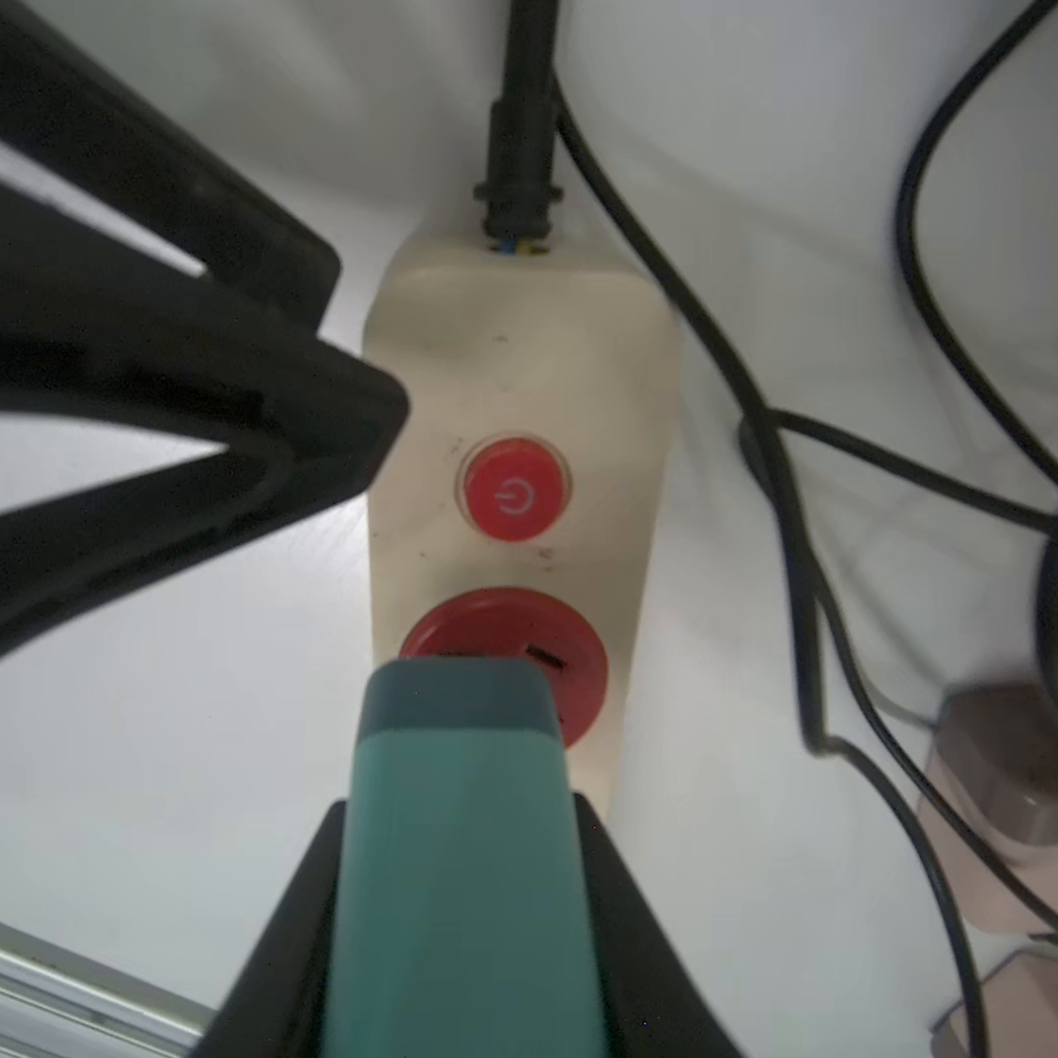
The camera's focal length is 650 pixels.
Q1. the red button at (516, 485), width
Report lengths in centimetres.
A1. 1.5 cm

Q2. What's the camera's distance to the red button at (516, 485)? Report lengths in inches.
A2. 3.7 in

